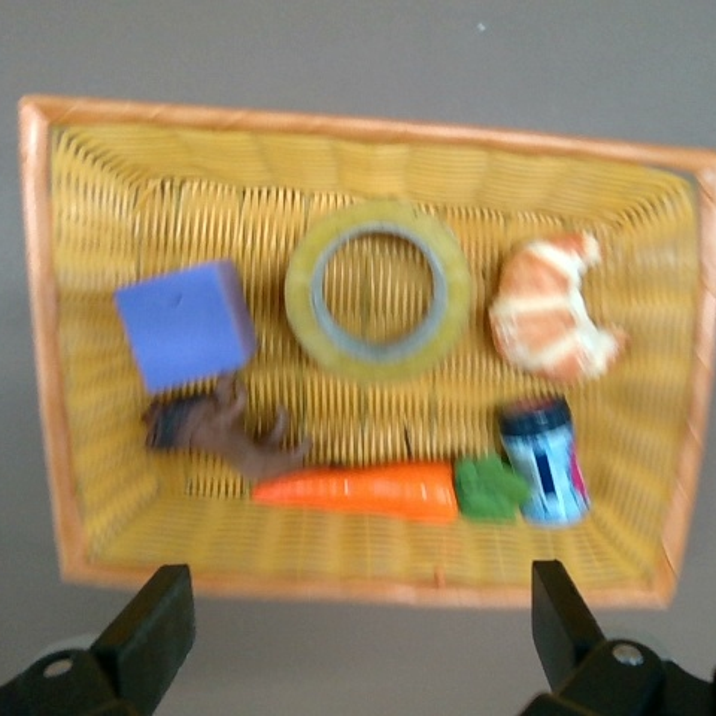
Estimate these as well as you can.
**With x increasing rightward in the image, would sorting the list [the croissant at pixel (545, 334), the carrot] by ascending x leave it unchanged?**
no

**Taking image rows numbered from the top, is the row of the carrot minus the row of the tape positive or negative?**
positive

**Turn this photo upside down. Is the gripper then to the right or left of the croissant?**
right

